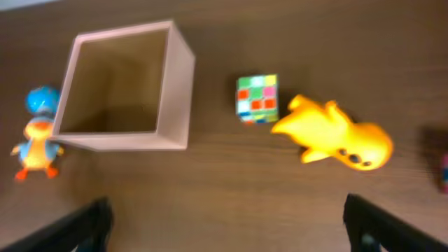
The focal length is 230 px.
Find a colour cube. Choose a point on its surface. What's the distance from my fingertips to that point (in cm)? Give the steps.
Where the fingertips would meet: at (221, 208), depth ~ 9.5 cm
Colour cube: at (257, 110), depth ~ 33.2 cm
Forward = object depth - fingertip depth = 33.2 - 9.5 = 23.7 cm
Right of the fingertips ~ 5.2 cm
Down from the fingertips ~ -5.6 cm
Distance = sqrt(forward**2 + right**2 + down**2) = sqrt(23.7**2 + 5.2**2 + (-5.6)**2) = 24.9 cm
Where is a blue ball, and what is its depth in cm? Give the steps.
Pixel: (43, 98)
Opposite edges: (43, 87), (43, 112)
Apparent size = 112 - 87 = 25 px
Physical size ~ 5.2 cm
Depth = focal length * physical size / apparent size = 230 * 5.2 / 25 = 47.8 cm
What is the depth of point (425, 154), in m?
0.314
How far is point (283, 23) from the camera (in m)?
0.429
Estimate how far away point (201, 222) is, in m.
0.360
